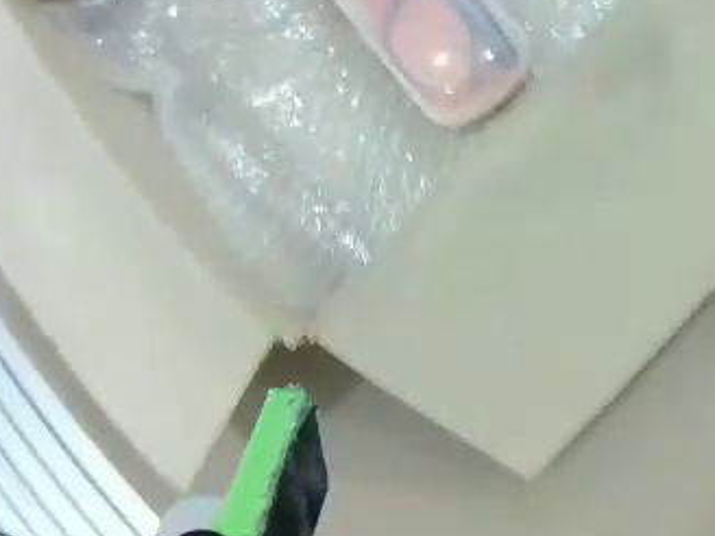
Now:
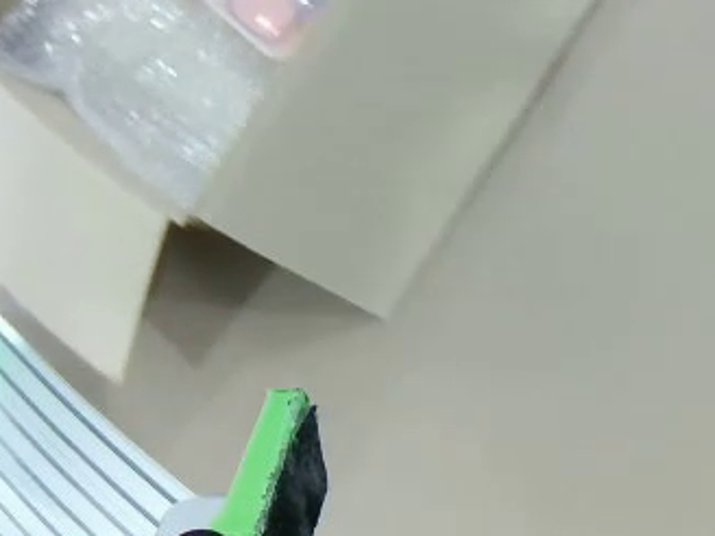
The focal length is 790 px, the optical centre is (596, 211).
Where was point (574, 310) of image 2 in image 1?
[635, 423]
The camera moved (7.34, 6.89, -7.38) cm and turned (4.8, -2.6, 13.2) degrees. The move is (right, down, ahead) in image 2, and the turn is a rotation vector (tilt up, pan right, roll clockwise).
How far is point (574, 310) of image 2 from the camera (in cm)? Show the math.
Same point in image 1: (635, 423)
Lens distortion: small
With the camera's turn undone = (635, 423) rotated by (-4.8, 2.6, -13.2) degrees = (729, 477)
Disparity in y = 477 - 310 = 167 px
Pixels from centre = 477 - 211 = 266 px
Depth = (focal length · move down - pixels from centre · move ahead) / disparity = (790 · 6.89 - 266 · (-7.38)) / 167 = (5443.1 - (-1963.08)) / 167 = 7406.18 / 167 = 44.3 cm
